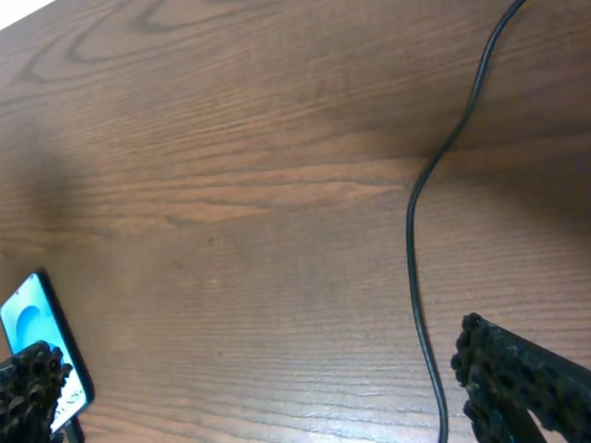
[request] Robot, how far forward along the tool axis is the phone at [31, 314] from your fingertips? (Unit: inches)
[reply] Around 11 in to go.
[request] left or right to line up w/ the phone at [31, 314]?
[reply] My answer: left.
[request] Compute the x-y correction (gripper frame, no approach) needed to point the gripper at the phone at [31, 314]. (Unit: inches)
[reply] Shift 9 in left and 8 in down.
